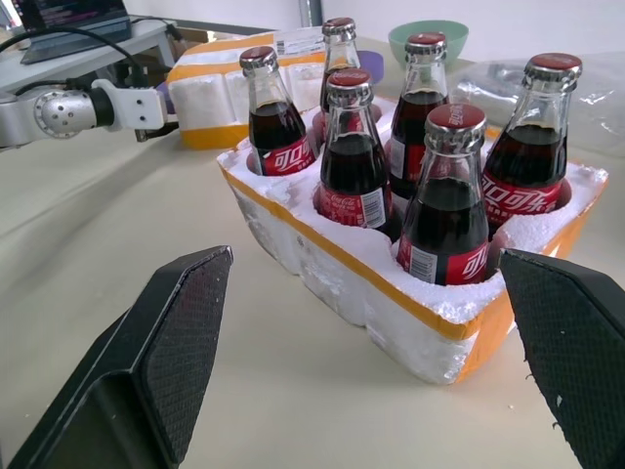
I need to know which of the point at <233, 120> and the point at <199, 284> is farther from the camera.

The point at <233, 120>

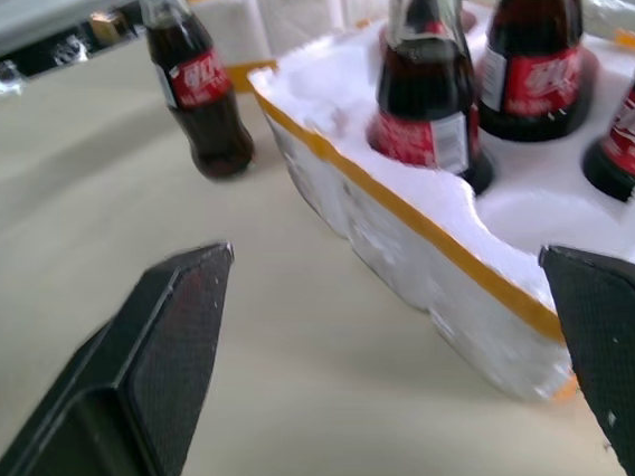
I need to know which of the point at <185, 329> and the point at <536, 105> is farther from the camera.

The point at <536, 105>

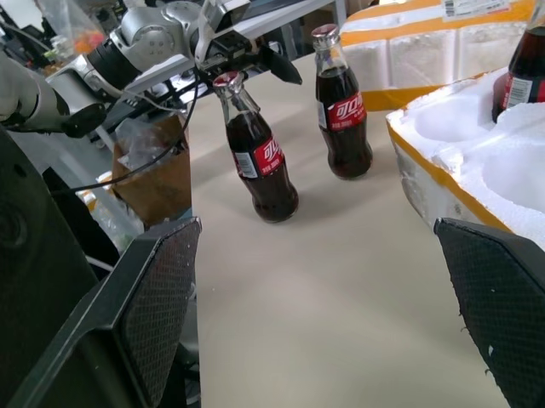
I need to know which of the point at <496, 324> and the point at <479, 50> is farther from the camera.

The point at <479, 50>

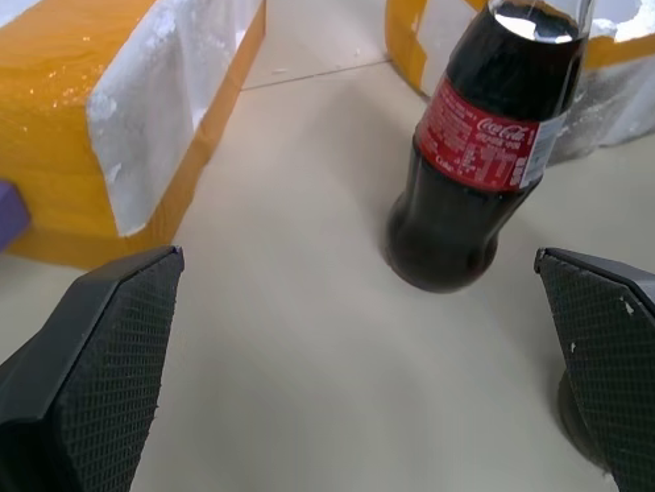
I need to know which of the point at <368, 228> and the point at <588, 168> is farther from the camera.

The point at <588, 168>

